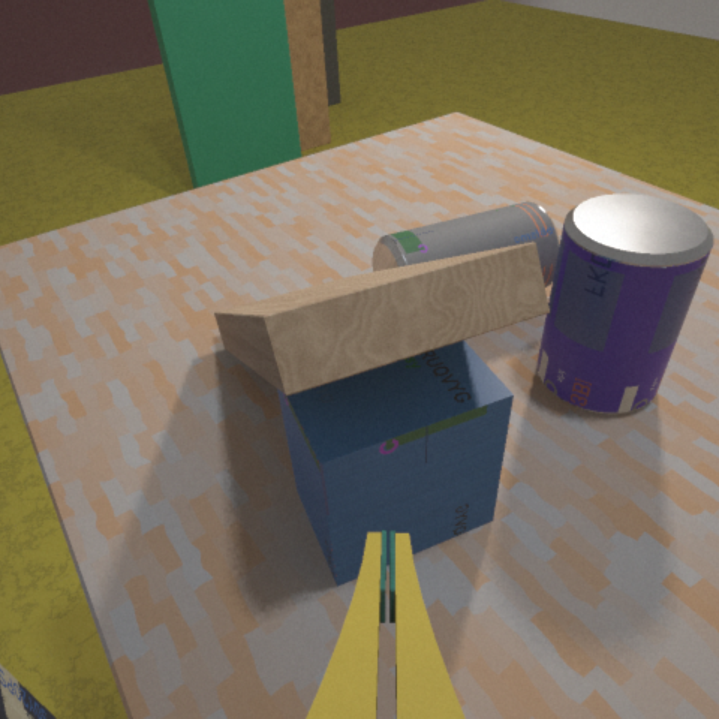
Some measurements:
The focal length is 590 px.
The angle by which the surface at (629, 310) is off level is 90°.
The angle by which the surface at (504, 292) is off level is 57°.
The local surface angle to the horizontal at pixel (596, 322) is 90°.
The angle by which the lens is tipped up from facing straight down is 50°.
